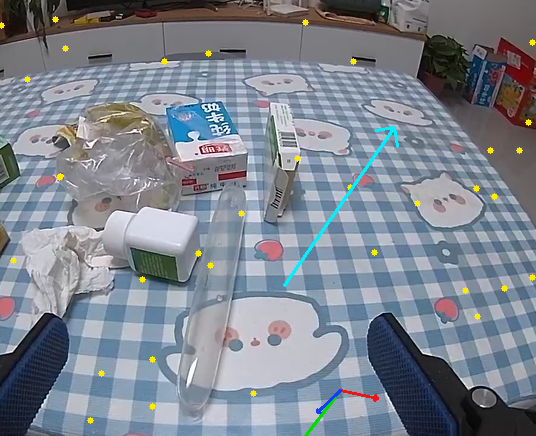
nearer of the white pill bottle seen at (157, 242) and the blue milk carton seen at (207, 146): the white pill bottle
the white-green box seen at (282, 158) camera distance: 303 millimeters
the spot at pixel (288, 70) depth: 601 millimeters
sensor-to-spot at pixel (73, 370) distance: 210 millimeters
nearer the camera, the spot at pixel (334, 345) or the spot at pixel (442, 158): the spot at pixel (334, 345)
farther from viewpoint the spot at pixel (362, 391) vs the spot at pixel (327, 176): the spot at pixel (327, 176)
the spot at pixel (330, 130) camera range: 460 millimeters
